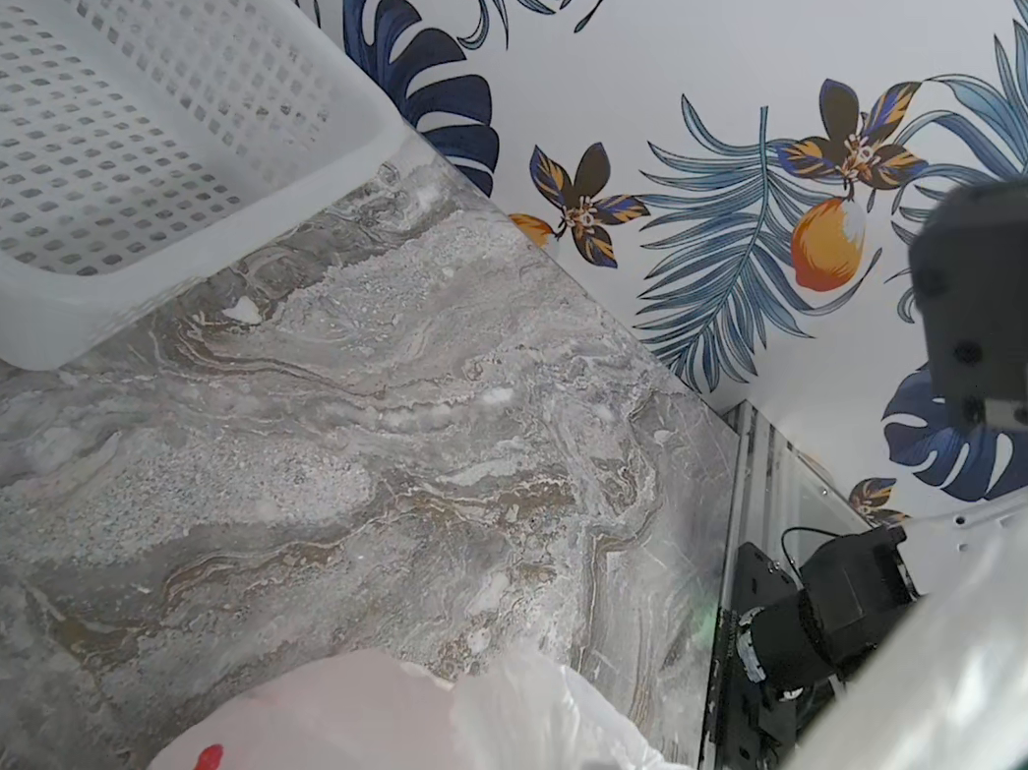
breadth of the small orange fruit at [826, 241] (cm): 6.7
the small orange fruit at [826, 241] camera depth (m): 0.647
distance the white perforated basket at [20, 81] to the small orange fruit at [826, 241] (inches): 24.2
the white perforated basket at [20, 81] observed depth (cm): 37.5
